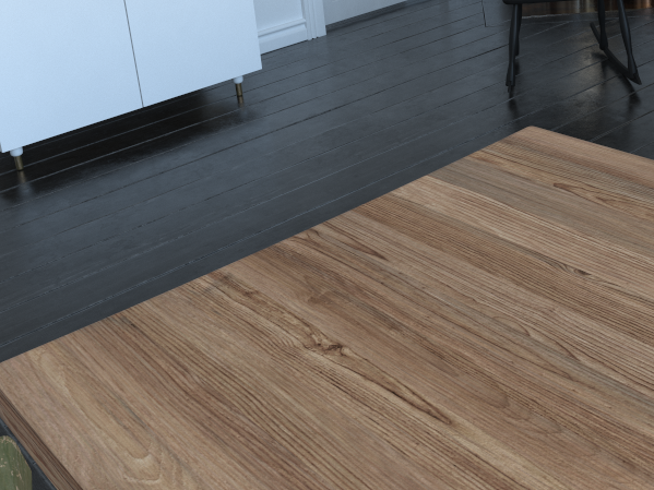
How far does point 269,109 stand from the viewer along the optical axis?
4081 mm

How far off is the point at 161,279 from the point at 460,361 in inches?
72.4

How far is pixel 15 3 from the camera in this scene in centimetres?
344

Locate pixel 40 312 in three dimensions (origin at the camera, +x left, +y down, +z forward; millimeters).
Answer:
(809, 188, 2771)

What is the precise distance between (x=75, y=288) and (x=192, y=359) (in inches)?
69.7

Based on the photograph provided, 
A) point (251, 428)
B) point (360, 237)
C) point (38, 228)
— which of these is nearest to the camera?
point (251, 428)

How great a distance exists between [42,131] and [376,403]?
9.49 feet

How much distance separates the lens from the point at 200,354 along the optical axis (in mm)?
1207

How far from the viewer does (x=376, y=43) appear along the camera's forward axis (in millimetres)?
4812

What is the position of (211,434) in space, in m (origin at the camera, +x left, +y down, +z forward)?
(0.12, 0.20, 1.07)

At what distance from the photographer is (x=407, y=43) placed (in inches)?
187

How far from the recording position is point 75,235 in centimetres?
319

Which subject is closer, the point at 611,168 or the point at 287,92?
the point at 611,168

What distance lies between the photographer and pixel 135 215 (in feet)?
10.8

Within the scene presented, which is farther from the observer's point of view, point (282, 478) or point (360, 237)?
point (360, 237)

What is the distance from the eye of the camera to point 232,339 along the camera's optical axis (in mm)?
1228

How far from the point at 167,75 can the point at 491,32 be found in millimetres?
1756

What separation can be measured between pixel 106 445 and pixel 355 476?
0.90ft

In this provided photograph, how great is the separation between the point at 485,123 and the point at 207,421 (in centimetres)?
278

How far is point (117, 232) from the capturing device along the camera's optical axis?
10.4 ft

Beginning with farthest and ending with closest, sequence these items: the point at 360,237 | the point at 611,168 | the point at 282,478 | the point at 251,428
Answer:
1. the point at 611,168
2. the point at 360,237
3. the point at 251,428
4. the point at 282,478

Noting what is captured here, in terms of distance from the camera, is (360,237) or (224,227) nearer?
(360,237)

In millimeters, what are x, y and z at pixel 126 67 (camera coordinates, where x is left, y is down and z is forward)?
(809, -711, 3801)
